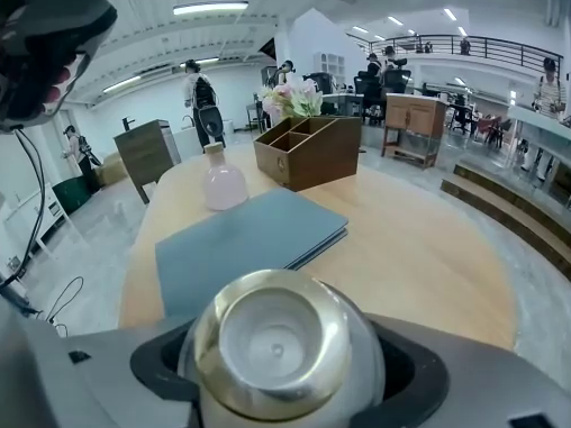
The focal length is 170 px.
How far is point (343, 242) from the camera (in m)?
0.193
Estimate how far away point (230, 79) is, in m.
3.810
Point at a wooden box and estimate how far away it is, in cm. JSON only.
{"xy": [304, 154], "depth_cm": 26.5}
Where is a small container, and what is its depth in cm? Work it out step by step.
Position in the image: (224, 182)
Endpoints: (203, 179), (241, 172)
Size in pixels = √((241 − 203)² + (179 − 172)²) = 39 px
Real size ≈ 6.4 cm
Depth = focal length × real size ÷ size in pixels = 170 × 6.4 ÷ 39 = 27.9 cm
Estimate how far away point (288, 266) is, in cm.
15.8
